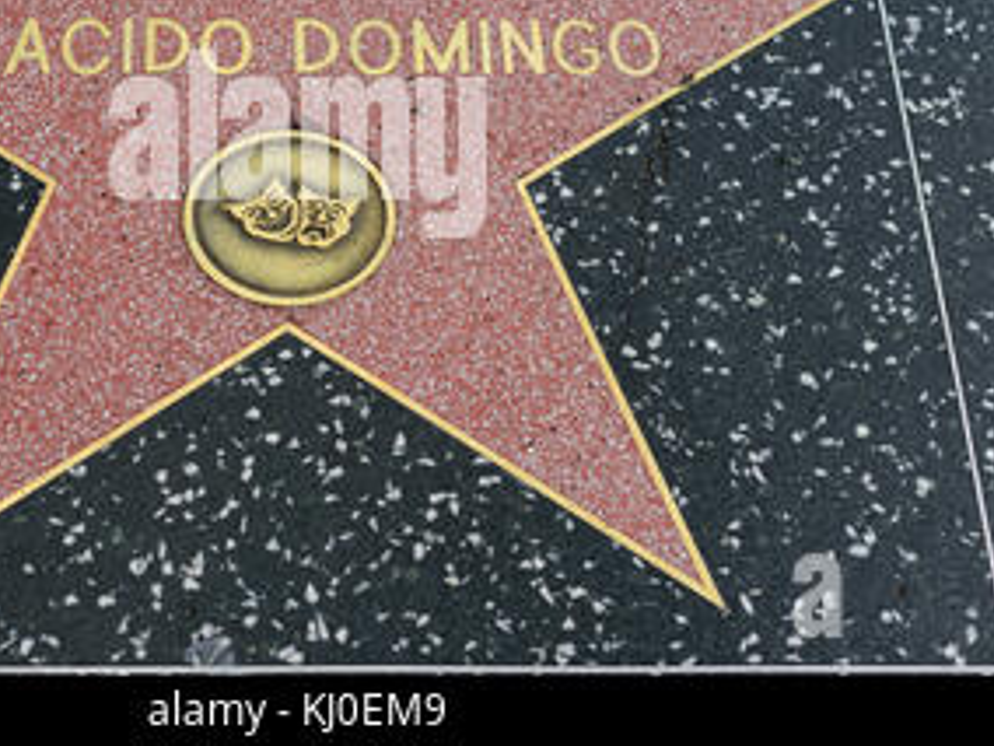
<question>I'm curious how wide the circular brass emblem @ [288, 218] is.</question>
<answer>0.16 m, roughly.</answer>
